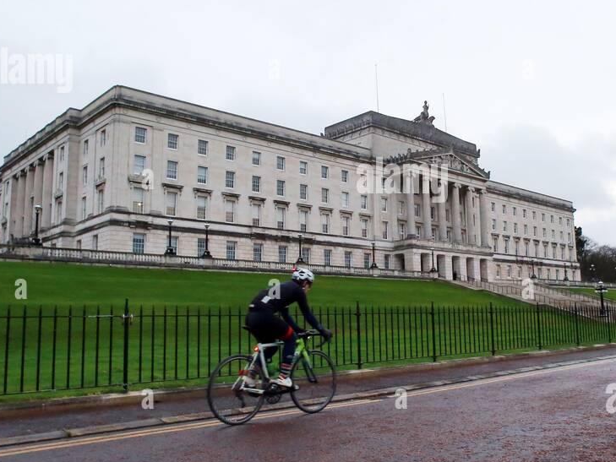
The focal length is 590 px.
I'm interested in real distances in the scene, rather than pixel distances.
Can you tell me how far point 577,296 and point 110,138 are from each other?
166 feet

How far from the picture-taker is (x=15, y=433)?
8678 mm

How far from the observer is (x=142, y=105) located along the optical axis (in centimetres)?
6180

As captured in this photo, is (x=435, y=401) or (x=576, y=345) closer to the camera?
(x=435, y=401)

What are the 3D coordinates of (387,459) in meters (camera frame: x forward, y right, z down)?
(5.91, 0.81, 2.29)

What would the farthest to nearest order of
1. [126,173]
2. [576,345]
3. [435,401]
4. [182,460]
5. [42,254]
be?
[126,173] > [42,254] > [576,345] > [435,401] > [182,460]

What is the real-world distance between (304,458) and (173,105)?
6217 centimetres

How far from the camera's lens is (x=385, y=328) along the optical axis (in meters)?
26.7

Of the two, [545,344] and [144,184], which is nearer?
[545,344]

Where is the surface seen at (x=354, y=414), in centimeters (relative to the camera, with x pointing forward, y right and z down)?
(896, 72, 276)

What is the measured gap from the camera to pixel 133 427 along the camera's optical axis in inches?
342

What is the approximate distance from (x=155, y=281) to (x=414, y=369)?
27.1 metres

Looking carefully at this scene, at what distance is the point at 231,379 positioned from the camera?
1146 centimetres

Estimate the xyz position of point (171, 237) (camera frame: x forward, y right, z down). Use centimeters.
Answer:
(6035, -1294, 61)

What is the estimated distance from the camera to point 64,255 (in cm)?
4642

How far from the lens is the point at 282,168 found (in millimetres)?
72122

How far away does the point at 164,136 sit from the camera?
2491 inches

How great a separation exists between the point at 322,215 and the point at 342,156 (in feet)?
29.6

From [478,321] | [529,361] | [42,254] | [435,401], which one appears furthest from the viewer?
[42,254]

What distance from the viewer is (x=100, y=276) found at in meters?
39.0

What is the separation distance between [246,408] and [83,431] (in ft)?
6.92

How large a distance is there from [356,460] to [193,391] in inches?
250

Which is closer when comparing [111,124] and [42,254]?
[42,254]
